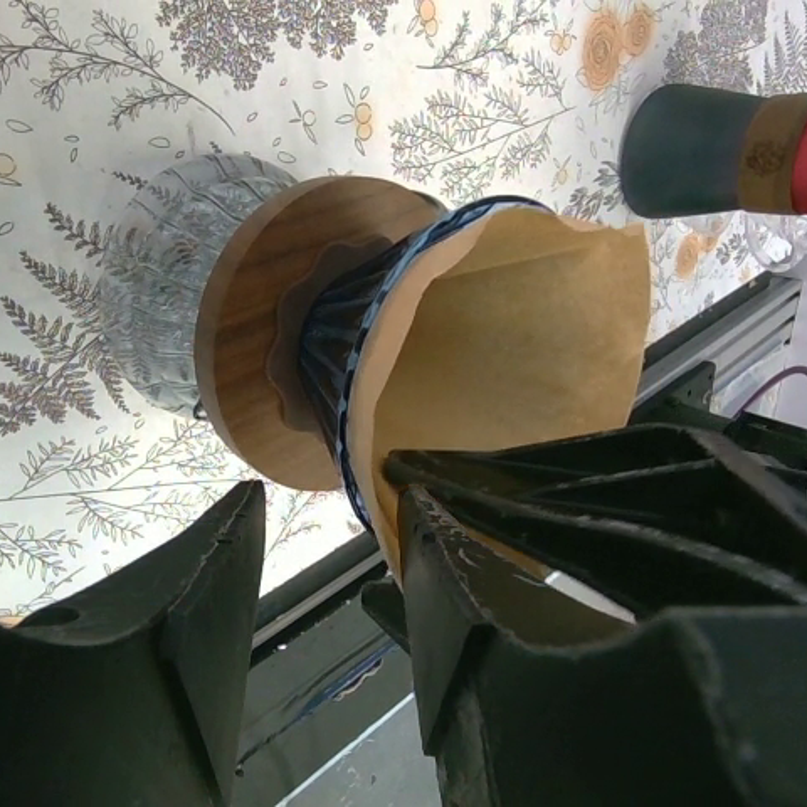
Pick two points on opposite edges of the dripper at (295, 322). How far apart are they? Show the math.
Actual size ~ 8.5 cm
Opposite edges: (245, 460), (350, 176)
Size in pixels = sqrt((350 - 245)**2 + (460 - 176)**2) = 303 px
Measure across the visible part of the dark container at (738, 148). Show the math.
Actual size ~ 7.0 cm
Opposite edges: (745, 211), (746, 95)
Size in pixels = sqrt((746 - 745)**2 + (211 - 95)**2) = 116 px
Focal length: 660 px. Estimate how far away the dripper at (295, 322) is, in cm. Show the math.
Depth = focal length * actual size / size in pixels = 660 * 8.5 / 303 = 18.5 cm
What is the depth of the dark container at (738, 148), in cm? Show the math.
Depth = focal length * actual size / size in pixels = 660 * 7.0 / 116 = 39.8 cm
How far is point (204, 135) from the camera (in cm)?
26.6
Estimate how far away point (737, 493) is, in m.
0.14
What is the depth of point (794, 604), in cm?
10.9
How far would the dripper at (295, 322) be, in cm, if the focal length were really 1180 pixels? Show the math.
Depth = focal length * actual size / size in pixels = 1180 * 8.5 / 303 = 33.1 cm
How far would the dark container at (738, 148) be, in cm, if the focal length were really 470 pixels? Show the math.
Depth = focal length * actual size / size in pixels = 470 * 7.0 / 116 = 28.4 cm
